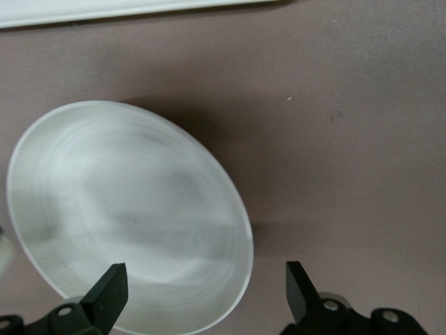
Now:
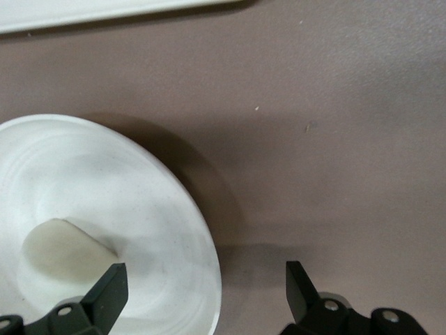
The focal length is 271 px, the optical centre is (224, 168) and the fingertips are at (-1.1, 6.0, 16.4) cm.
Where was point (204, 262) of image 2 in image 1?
[235, 235]
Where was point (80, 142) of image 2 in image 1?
[122, 125]
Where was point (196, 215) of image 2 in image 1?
[233, 193]
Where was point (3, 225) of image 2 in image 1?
[46, 199]
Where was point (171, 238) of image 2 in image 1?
[204, 213]
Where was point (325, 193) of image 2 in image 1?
[346, 175]
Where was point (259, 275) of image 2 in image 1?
[281, 247]
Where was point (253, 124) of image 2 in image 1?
[285, 112]
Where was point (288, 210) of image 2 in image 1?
[311, 190]
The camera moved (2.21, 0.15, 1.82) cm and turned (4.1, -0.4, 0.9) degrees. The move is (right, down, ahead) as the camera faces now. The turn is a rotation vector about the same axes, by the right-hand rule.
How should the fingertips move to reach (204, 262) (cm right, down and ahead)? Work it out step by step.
In image 1: (235, 235)
Lens distortion: small
Corrected for the turn = (235, 235) rotated by (-4.1, 0.4, -0.9) degrees = (238, 256)
Parallax in x = 238 - 204 = 34 px
Pixels from centre = 238 - 224 = 14 px
Depth = (focal length × move right - pixels from centre × move ahead) / parallax = (271 × 2.21 - 14 × 1.82) / 34 = (598.91 - 25.48) / 34 = 573.43 / 34 = 16.9 cm
Right of the camera = (x - centre x) × depth / focal length = (204 - 224) × 16.9 / 271 = -1.2 cm
Down from the camera = (y - centre y) × depth / focal length = (262 - 168) × 16.9 / 271 = 5.9 cm
Offset = (right, down, depth) - fingertips = (-1.2, 5.9, 16.9) - (-1.1, 6.0, 16.4) = (-0.1, -0.1, 0.5) cm
Would closing now pinch that exact spot? maybe
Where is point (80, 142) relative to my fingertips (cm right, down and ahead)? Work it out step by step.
In image 1: (122, 125)
Lens distortion: small
Corrected for the turn = (122, 125) rotated by (-4.1, 0.4, -0.9) degrees = (125, 146)
Parallax in x = 125 - 80 = 45 px
Pixels from centre = 125 - 224 = -99 px
Depth = (focal length × move right - pixels from centre × move ahead) / parallax = (271 × 2.21 - (-99) × 1.82) / 45 = (598.91 - (-180.18)) / 45 = 779.09 / 45 = 17.3 cm
Right of the camera = (x - centre x) × depth / focal length = (80 - 224) × 17.3 / 271 = -9.2 cm
Down from the camera = (y - centre y) × depth / focal length = (142 - 168) × 17.3 / 271 = -1.7 cm
Offset = (right, down, depth) - fingertips = (-9.2, -1.7, 17.3) - (-1.1, 6.0, 16.4) = (-8.1, -7.7, 0.9) cm
Would closing now pinch that exact spot? no
